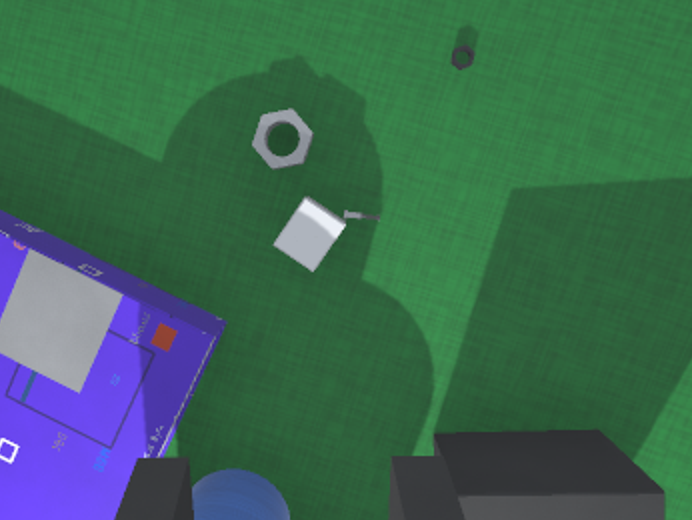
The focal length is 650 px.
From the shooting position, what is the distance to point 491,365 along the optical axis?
333 mm

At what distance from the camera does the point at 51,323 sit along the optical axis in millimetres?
293

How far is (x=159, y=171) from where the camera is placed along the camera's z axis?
0.32 metres

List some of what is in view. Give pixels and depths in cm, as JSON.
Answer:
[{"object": "block", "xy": [311, 233], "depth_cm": 29.4}, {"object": "nut", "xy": [267, 129], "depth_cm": 30.6}, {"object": "box", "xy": [559, 517], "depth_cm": 26.8}]

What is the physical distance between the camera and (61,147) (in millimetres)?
319

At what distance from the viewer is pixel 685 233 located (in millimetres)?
326

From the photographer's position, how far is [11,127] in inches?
12.53

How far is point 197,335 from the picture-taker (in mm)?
294
